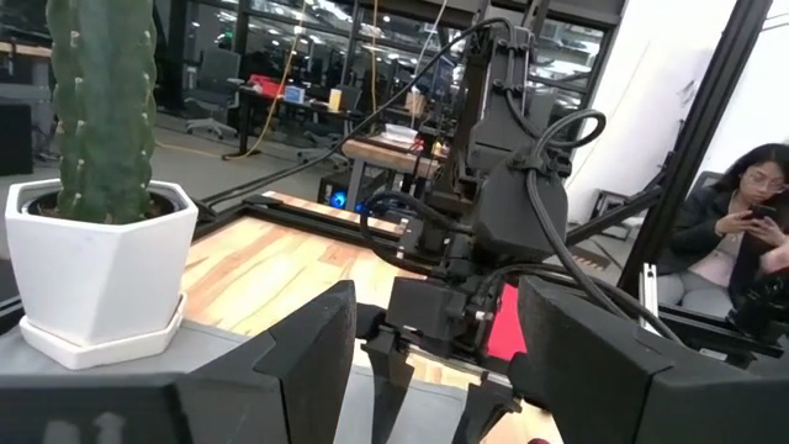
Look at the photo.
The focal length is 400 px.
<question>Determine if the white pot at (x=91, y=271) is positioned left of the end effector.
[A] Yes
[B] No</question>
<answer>[A] Yes</answer>
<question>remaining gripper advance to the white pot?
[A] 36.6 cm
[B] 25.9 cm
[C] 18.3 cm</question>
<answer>[C] 18.3 cm</answer>
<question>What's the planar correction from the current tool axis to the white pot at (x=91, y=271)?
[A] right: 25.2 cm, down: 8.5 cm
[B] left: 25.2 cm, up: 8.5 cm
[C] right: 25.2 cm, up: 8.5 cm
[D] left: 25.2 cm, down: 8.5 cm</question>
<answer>[D] left: 25.2 cm, down: 8.5 cm</answer>
